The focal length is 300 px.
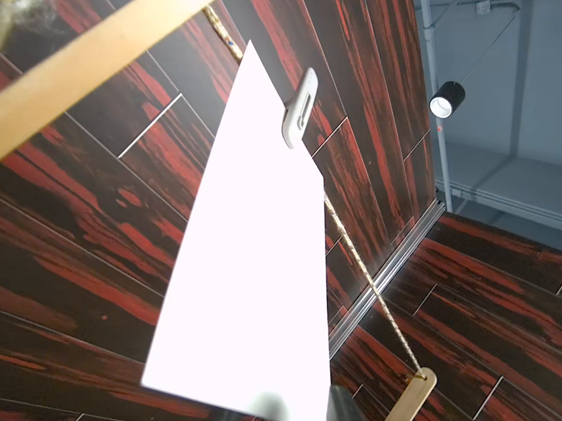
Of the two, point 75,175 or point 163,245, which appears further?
point 163,245

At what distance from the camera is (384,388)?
2.382 feet

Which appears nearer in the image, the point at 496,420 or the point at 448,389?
the point at 496,420

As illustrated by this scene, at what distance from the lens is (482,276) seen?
771 millimetres

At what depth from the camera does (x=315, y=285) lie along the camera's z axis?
159 millimetres

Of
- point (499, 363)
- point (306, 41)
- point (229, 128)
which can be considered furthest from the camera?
point (499, 363)

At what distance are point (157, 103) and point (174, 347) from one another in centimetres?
36.5

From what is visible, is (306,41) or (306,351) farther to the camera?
(306,41)

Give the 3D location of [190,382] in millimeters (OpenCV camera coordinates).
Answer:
(-21, 37, 67)

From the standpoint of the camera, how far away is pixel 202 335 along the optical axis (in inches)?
2.90

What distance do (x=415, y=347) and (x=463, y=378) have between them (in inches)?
4.53

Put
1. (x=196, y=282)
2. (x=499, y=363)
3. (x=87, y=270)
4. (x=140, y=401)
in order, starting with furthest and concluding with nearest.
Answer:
(x=499, y=363) > (x=140, y=401) > (x=87, y=270) > (x=196, y=282)

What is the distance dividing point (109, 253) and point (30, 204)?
10.2 centimetres

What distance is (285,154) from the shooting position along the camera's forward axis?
0.161 meters

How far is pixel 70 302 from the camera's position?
389 mm

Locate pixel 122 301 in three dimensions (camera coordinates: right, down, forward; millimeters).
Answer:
(-232, 126, 431)

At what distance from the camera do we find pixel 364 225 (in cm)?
76.0

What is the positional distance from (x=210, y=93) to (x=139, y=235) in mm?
204

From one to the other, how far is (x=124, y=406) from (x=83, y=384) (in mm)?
98

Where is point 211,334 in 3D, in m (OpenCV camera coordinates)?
(-0.018, 0.031, 0.076)

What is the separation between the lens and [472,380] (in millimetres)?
658

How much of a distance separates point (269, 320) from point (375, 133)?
0.615 metres

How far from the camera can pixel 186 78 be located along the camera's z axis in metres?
0.385
